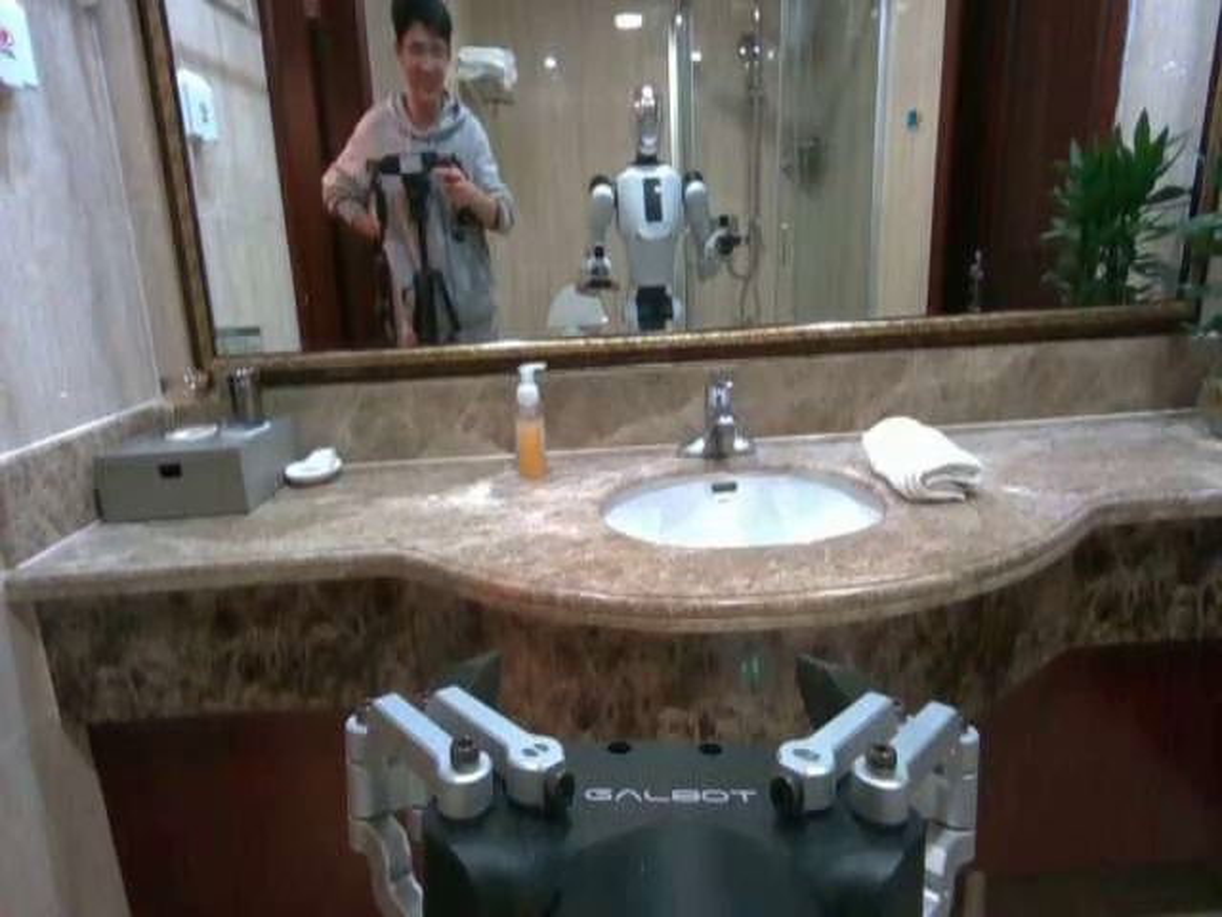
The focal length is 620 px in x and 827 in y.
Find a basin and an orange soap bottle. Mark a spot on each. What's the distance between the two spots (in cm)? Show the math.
Basin: pixel (741, 511), depth ~ 85.6 cm
Orange soap bottle: pixel (529, 425), depth ~ 92.2 cm
Difference in the image plane ~ 31.8 cm
Depth difference = 92.2 - 85.6 = 6.6 cm
Total distance = sqrt(difference in the image plane**2 + depth difference**2) = sqrt(31.8**2 + 6.6**2) = 32.5 cm
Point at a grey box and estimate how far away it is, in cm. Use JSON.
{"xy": [191, 469], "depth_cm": 84.8}
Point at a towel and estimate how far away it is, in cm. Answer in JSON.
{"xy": [919, 461], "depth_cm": 78.2}
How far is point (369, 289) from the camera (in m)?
1.951
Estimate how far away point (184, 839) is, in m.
0.918
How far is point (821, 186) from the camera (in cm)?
271.3
